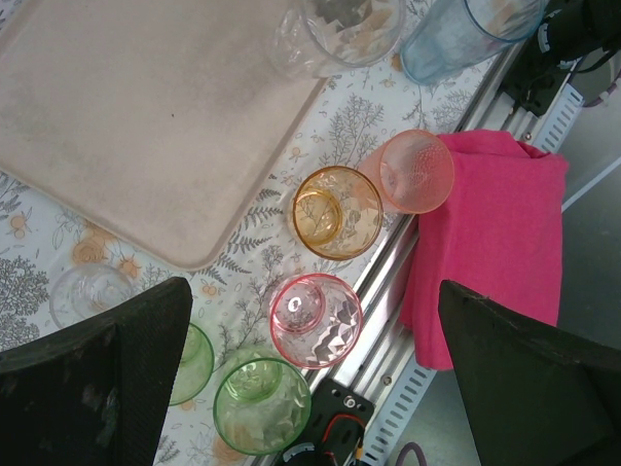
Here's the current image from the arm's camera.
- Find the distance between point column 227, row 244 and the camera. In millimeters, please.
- Close to 420 mm.
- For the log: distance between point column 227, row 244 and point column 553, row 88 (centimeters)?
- Straight line: 45.2 cm.
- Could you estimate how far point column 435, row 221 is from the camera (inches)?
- Maybe 17.1 in.
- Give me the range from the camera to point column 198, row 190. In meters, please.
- 0.409 m from the camera.
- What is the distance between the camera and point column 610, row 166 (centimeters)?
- About 54.6 cm from the camera.
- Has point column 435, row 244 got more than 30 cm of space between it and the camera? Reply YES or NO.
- YES
